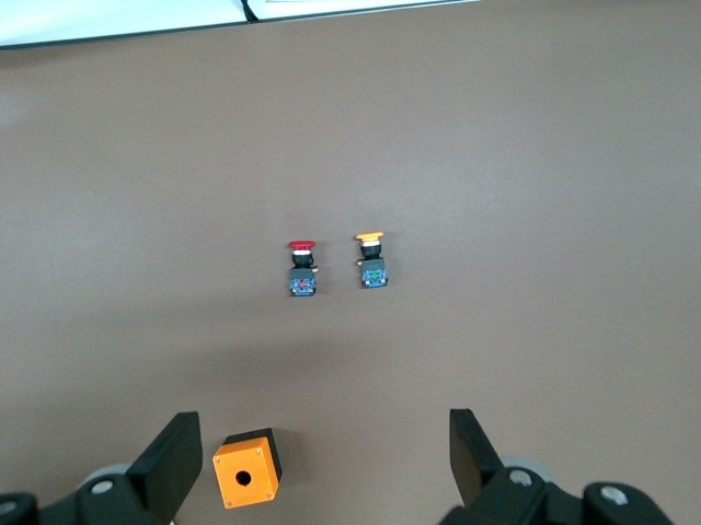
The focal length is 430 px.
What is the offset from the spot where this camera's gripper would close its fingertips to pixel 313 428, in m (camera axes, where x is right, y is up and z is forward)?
(-0.048, -0.187, 0.472)

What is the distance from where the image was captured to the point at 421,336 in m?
0.624

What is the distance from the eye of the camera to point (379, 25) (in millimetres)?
600

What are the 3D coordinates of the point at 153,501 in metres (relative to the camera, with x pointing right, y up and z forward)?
(-0.055, -0.065, 0.115)

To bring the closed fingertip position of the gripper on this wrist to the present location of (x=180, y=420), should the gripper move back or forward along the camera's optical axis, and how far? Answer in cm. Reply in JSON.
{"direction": "back", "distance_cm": 2.4}

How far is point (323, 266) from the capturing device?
0.624 m

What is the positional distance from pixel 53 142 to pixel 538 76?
71.7cm

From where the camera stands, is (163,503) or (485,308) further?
(485,308)

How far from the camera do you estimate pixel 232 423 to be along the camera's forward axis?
2.098ft

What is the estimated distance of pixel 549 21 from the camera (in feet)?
1.939

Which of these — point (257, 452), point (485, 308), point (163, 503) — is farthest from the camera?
point (485, 308)

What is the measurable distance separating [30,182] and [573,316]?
0.831 m

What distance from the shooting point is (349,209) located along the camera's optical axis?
618mm

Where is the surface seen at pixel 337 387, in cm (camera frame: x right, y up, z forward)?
(-2.3, -18.4, 63.2)

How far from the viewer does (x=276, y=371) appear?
0.634 meters

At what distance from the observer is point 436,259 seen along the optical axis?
617 mm

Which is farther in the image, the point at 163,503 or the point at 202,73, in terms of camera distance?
the point at 202,73

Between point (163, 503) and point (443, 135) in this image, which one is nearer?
point (163, 503)

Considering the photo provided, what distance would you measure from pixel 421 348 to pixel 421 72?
39.9cm

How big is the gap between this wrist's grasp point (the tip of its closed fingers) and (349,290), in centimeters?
46.1

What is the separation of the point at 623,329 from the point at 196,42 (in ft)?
2.461

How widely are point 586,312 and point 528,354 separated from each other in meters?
0.104

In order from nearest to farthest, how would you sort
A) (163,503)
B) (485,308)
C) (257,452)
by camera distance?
1. (163,503)
2. (257,452)
3. (485,308)

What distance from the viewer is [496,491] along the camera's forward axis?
0.100 meters

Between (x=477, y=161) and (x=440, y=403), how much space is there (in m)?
0.358

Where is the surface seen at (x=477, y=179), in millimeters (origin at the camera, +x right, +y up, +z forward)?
(178, 121, 609)

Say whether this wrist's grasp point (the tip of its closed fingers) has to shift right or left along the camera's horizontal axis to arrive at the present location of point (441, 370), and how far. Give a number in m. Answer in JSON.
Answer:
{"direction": "right", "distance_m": 0.142}
